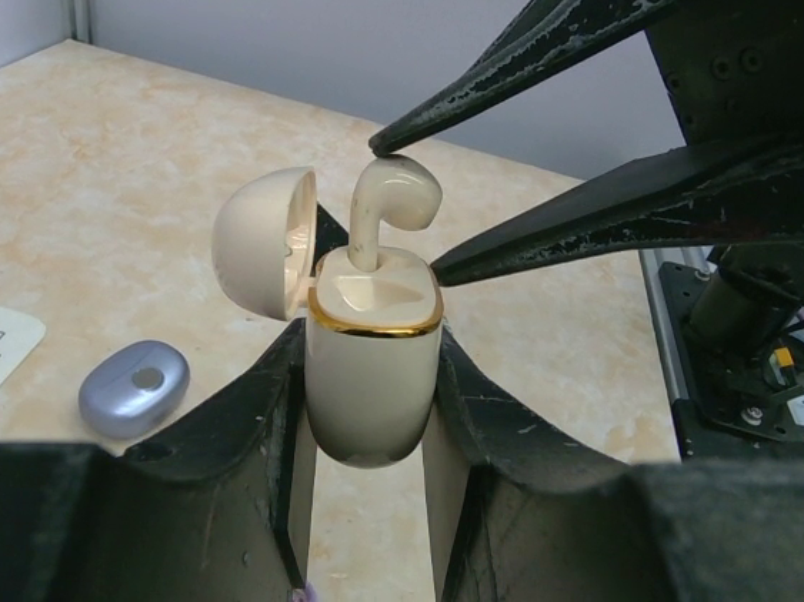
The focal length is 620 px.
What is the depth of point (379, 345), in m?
0.092
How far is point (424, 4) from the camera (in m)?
0.711
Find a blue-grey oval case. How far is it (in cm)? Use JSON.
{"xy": [132, 391], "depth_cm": 33.4}
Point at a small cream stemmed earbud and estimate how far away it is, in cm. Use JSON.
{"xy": [396, 191], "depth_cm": 12.0}
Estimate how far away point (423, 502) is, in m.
0.343
